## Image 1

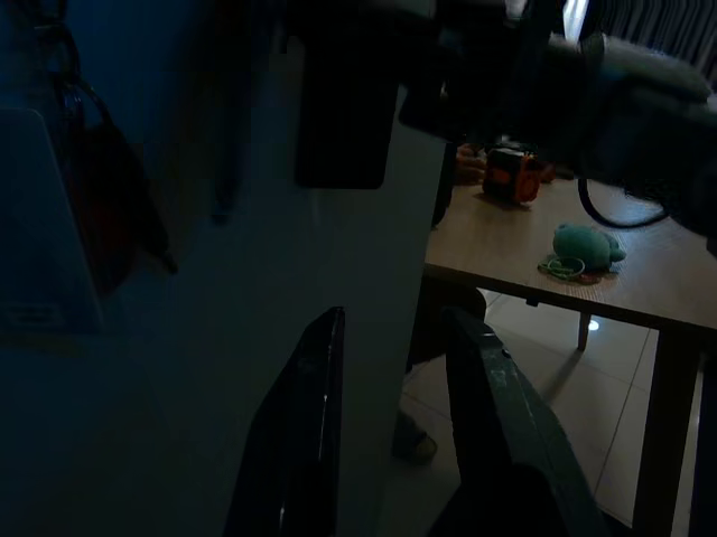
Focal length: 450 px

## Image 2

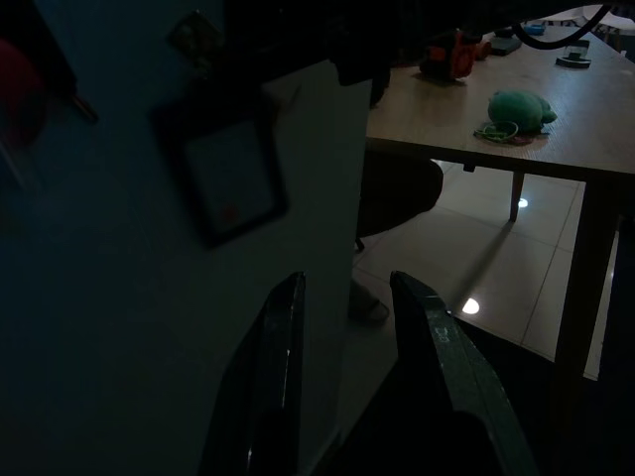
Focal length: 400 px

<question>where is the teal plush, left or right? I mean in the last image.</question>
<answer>Right</answer>
